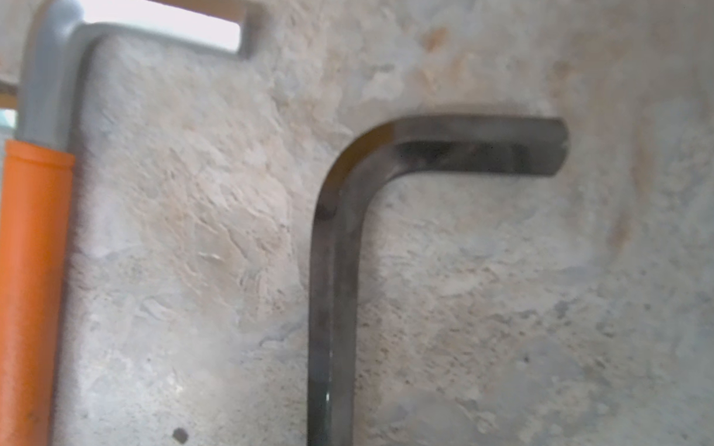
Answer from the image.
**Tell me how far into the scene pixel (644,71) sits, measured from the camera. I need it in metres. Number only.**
0.089

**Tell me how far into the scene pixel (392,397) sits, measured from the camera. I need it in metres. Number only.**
0.090

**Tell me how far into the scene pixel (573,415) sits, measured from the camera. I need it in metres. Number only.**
0.092

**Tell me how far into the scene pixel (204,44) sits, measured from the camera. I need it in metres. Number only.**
0.078

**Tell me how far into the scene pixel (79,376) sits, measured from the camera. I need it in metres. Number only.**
0.086

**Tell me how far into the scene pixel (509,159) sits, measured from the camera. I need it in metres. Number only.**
0.085

